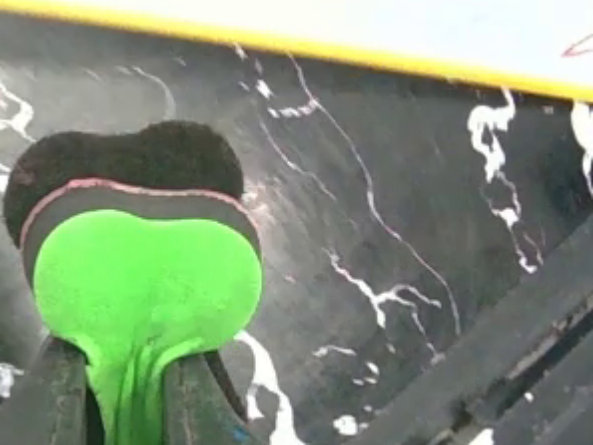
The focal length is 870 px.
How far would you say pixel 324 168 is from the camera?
27.2cm

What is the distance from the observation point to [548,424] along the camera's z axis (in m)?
0.313

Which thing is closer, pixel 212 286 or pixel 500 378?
pixel 212 286

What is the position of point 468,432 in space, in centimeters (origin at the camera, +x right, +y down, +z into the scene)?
(5.6, 7.0, 29.9)

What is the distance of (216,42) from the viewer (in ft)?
0.841

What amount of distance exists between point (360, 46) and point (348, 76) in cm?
3.5

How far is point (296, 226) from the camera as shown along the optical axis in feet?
0.874

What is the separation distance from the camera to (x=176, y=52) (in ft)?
0.822

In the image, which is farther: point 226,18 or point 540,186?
point 540,186

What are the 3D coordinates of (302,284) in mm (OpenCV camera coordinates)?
(1, 19, 267)

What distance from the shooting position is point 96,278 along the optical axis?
4.77 inches

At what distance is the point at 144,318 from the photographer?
0.410 feet

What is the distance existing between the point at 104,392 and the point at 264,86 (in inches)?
6.01

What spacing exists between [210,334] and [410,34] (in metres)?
0.141

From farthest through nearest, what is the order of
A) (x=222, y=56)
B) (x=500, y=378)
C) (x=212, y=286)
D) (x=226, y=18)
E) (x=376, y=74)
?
(x=500, y=378) > (x=376, y=74) > (x=222, y=56) > (x=226, y=18) > (x=212, y=286)

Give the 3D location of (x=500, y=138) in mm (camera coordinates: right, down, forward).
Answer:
(65, -27, 303)

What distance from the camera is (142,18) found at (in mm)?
205

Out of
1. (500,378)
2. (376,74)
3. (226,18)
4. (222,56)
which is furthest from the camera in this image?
(500,378)

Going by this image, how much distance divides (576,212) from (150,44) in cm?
16.1

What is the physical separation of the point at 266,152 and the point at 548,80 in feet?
0.301

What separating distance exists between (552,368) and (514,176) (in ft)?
0.223

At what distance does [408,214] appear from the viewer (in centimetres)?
28.5
